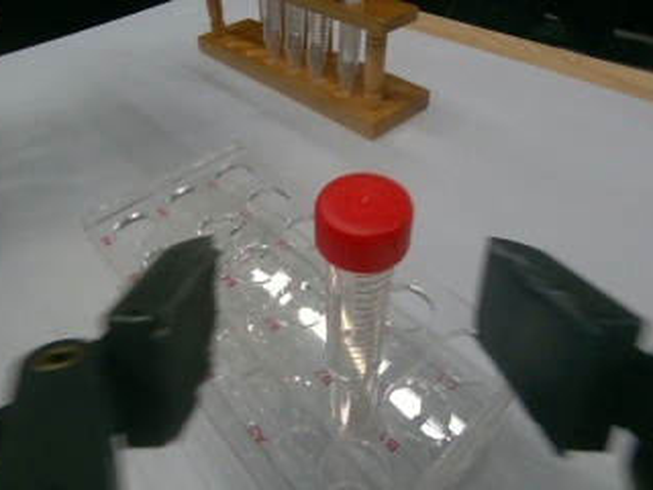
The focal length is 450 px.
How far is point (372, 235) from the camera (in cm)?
8.7
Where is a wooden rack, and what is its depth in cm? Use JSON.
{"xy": [386, 99], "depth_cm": 34.3}
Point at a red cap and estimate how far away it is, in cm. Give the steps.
Pixel: (362, 201)
Edges: (364, 174), (364, 272)
Size in the image = 272 - 174 = 98 px
Real size ≈ 2.2 cm
Depth = focal length × real size / size in the image = 450 × 2.2 / 98 = 10.1 cm
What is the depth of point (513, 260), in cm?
8.3
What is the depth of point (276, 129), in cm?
34.8
